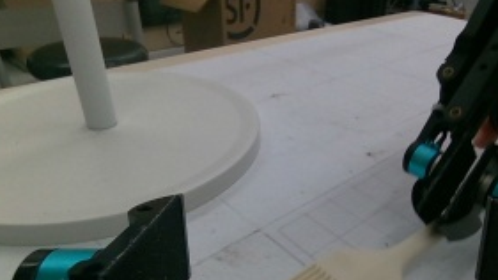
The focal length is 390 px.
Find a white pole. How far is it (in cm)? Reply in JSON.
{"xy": [80, 9], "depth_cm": 21.5}
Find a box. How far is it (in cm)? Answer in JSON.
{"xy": [231, 15], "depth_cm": 174.1}
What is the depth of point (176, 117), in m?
0.274
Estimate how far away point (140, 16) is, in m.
2.465
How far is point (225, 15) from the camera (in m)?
1.715
